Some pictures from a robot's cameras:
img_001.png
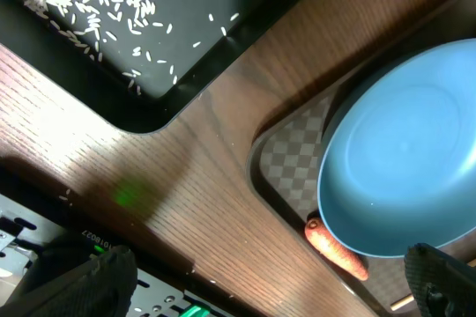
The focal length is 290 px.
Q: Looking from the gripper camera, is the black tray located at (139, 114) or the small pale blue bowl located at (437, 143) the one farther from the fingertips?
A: the small pale blue bowl
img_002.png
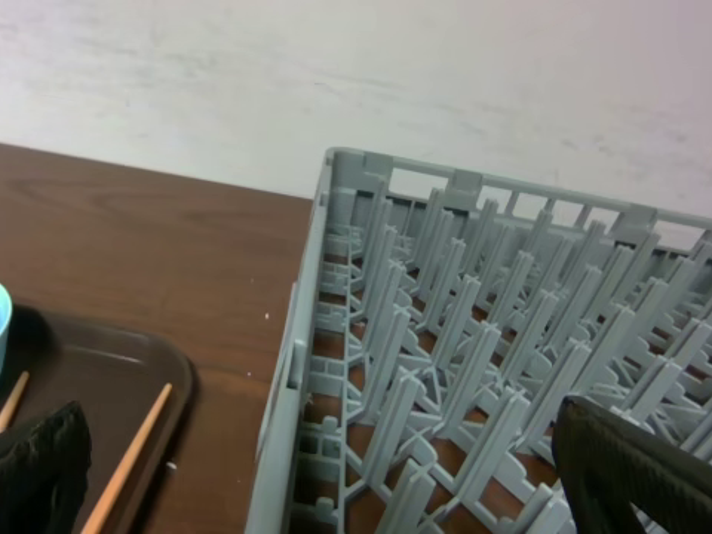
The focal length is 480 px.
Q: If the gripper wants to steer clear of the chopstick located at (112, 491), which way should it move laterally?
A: right
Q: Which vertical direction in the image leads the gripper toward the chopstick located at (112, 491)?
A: down
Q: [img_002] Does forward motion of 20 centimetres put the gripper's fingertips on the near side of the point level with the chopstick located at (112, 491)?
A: no
